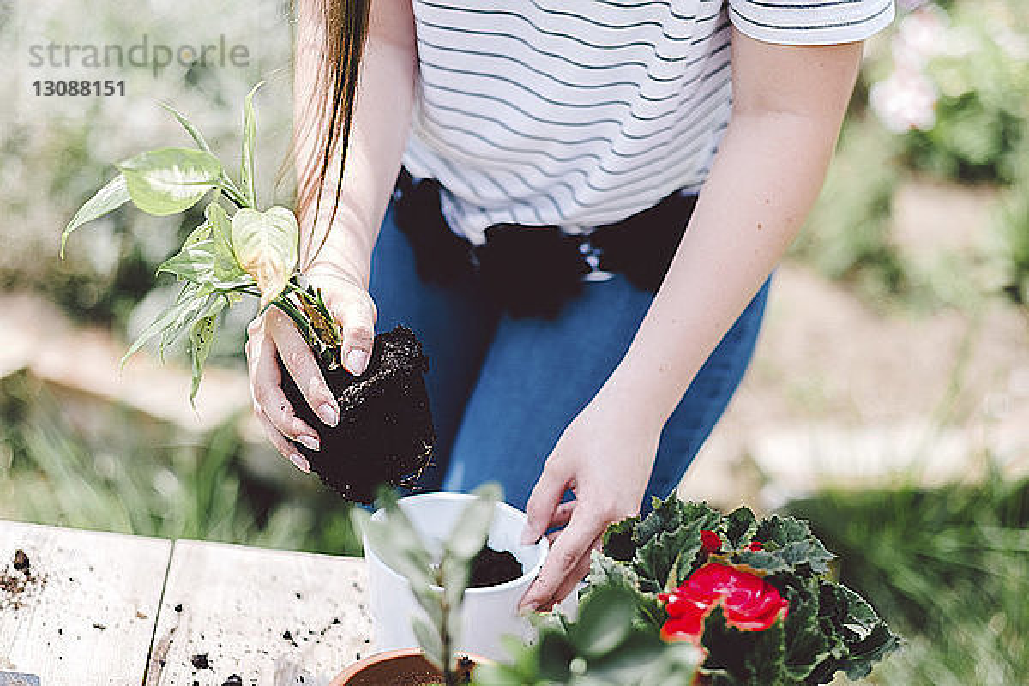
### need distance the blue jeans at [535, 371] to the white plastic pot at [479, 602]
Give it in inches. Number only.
15.8

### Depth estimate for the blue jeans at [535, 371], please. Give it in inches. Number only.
63.1

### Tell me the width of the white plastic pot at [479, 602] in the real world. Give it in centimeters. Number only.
14.8

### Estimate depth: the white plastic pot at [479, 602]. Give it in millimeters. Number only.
1236

